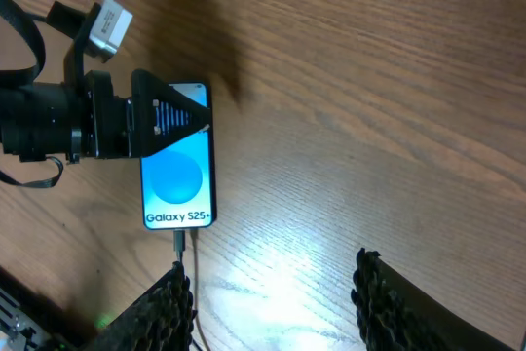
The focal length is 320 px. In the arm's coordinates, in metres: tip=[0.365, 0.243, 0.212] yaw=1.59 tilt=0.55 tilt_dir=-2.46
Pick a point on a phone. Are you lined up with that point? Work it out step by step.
Phone: at (179, 206)
Going straight down, the gripper lands at: (344, 211)
Gap right in the image ≈ -0.168 m
Gap up in the image ≈ -0.001 m
Image right, in the arm's axes = (cos(yaw), sin(yaw)) = (cos(1.59), sin(1.59)) = (-0.019, 1.000)
Image up, in the arm's axes = (-sin(yaw), cos(yaw)) = (-1.000, -0.019)
Move = gap right × image right + gap up × image up = -0.168 × (-0.019, 1.000) + (-0.001) × (-1.000, -0.019) = (0.004, -0.168) m
New position = tip + move = (0.365, 0.243) + (0.004, -0.168) = (0.369, 0.075) m
Distance to move = √(0.004² + (-0.168)²) = 0.168 m
Lined up (within 0.02 m)? 0.168 ≥ 0.02, so no
